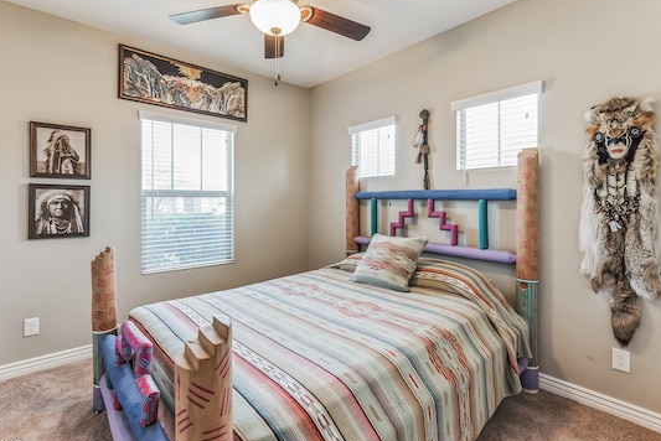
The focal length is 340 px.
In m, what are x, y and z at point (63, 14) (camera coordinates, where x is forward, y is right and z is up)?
(2.52, -2.03, 1.57)

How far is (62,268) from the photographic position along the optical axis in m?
2.68

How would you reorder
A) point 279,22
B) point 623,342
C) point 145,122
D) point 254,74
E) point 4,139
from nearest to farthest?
point 279,22, point 623,342, point 4,139, point 145,122, point 254,74

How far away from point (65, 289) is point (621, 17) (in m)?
4.25

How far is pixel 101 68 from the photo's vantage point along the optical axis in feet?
9.05

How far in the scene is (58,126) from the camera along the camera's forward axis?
2582mm

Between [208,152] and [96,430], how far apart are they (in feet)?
7.74

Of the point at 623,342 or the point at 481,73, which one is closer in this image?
the point at 623,342

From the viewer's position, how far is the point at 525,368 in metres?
2.31

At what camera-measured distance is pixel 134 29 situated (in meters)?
2.73

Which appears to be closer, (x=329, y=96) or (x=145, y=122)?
(x=145, y=122)

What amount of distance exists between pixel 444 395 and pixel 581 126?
1.84m

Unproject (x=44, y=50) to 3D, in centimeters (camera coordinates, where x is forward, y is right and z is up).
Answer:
(252, -217, 129)

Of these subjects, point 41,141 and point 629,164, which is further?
point 41,141

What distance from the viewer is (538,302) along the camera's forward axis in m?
2.36

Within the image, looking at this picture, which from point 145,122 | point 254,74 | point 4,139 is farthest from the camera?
point 254,74

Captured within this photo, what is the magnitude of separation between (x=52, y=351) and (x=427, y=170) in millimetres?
3333

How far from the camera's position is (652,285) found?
1.86 metres

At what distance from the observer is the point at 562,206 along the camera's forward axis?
7.38 feet

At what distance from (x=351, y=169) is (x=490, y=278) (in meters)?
1.64

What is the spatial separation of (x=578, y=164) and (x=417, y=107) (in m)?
1.35

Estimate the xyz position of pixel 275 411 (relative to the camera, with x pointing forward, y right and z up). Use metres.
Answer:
(1.12, -0.18, -0.61)

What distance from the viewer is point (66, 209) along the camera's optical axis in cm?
265
